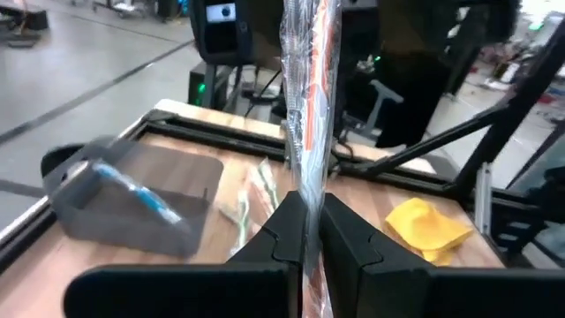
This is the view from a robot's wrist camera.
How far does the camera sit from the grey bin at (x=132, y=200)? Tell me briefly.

Looks like 42.3cm.

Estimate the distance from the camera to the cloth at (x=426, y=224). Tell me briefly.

52.7cm from the camera.

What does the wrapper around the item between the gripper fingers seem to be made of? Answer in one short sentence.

It seems to be made of clear plastic.

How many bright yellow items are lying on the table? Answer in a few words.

Just one.

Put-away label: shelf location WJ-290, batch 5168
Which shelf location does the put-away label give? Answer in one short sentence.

The shelf location is WJ-290.

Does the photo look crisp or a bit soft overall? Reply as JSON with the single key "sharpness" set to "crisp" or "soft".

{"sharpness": "soft"}

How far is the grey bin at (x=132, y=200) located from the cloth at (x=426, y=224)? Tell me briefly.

Around 50.4cm.

